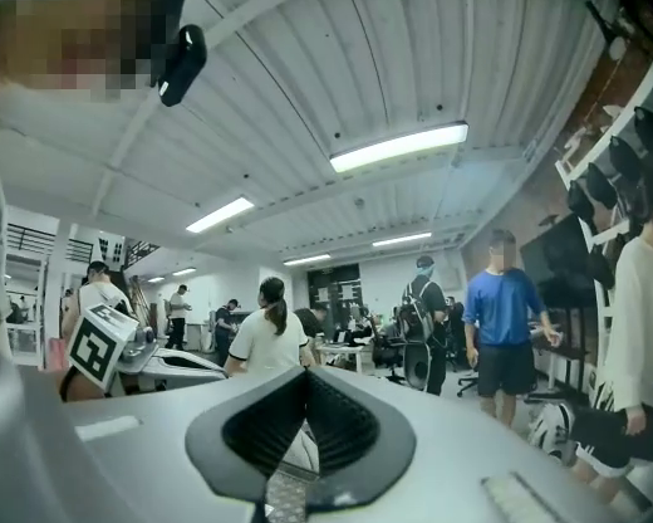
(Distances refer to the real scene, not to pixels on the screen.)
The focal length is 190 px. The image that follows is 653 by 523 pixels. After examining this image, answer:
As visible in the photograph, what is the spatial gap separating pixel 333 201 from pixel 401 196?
0.99 meters

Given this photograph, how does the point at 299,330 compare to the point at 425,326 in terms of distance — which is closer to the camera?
the point at 299,330

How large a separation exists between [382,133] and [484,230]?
8.867 ft

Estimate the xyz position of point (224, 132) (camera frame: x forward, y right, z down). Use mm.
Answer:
(1309, -858, -1123)

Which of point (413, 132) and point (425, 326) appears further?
point (425, 326)

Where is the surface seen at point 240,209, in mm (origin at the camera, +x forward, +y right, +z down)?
(1855, -911, -566)

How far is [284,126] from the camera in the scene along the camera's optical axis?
1.39 m

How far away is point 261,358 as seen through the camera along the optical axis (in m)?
0.98

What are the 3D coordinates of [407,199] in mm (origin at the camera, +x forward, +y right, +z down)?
(2664, 1215, -931)

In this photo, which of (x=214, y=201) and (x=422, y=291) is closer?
(x=422, y=291)

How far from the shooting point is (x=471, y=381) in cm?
177.0

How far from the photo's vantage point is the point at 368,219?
127.74 inches

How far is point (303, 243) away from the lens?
160.44 inches

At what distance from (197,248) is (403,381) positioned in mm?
4097

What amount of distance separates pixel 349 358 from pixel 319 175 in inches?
111.86

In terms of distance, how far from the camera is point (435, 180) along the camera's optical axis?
7.241ft

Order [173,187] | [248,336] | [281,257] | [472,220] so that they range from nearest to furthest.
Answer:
[248,336] → [173,187] → [472,220] → [281,257]

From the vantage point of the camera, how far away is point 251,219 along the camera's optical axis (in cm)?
257.2

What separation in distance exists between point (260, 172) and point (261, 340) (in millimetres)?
1734

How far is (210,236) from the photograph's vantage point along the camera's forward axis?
9.367 feet

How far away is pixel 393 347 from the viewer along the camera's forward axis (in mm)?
2296

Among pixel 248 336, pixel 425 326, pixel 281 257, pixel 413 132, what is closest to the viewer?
pixel 248 336

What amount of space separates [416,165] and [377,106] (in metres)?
0.86
